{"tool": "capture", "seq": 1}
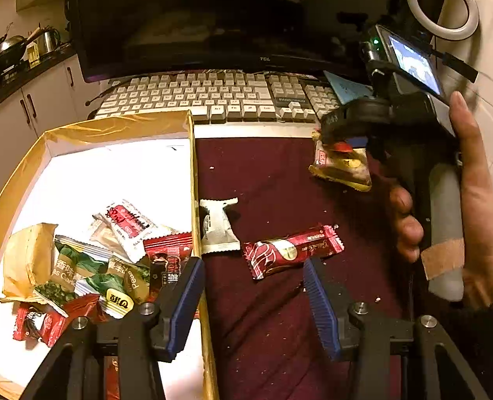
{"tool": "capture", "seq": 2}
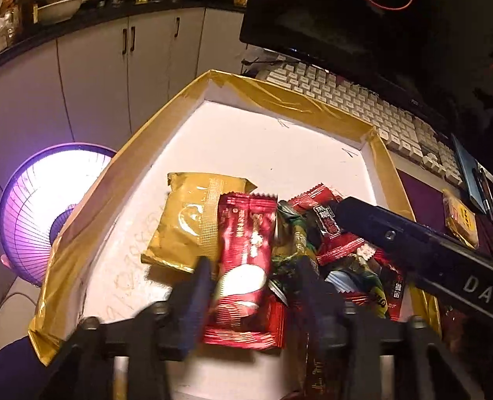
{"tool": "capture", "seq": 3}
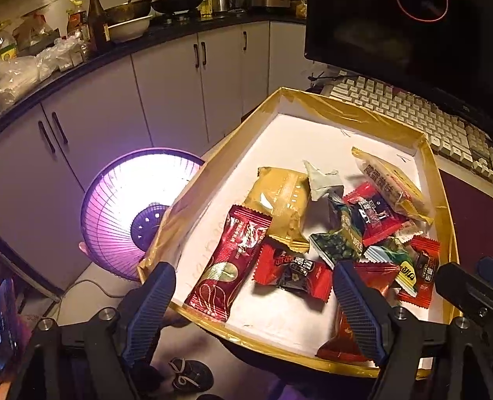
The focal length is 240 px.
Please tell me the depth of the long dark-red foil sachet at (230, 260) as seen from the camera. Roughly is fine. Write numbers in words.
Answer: six inches
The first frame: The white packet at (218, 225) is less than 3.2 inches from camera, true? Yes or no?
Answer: no
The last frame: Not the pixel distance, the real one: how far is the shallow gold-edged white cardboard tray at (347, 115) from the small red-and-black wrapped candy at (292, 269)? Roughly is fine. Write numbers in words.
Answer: ten inches
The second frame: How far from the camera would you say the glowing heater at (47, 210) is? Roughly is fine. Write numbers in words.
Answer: fifteen inches
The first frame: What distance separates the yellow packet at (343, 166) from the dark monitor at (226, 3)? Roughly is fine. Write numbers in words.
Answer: thirteen inches
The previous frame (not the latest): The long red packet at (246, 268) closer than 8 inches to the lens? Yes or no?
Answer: yes
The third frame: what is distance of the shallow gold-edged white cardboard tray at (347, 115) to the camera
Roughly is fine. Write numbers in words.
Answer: twelve inches
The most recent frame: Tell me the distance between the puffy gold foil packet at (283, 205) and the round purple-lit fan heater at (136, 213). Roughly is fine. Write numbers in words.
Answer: nineteen inches
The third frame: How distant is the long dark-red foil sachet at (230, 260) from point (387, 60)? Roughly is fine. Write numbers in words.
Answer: eighteen inches
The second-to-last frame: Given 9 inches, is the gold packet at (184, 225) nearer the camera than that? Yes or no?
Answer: yes
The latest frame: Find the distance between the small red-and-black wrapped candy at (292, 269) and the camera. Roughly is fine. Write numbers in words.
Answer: six inches
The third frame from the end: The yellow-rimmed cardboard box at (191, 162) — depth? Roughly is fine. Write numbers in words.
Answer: eight inches
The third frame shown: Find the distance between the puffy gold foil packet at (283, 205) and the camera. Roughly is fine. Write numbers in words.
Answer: seven inches
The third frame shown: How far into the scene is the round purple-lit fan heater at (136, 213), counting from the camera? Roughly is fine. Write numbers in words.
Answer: twenty-two inches
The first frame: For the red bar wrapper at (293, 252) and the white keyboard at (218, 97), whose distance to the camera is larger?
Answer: the white keyboard
